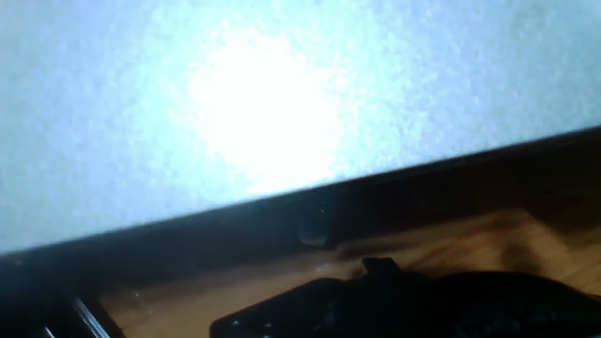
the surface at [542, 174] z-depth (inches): 11.1
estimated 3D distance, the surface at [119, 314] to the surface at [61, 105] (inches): 12.1
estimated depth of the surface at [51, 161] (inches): 2.8
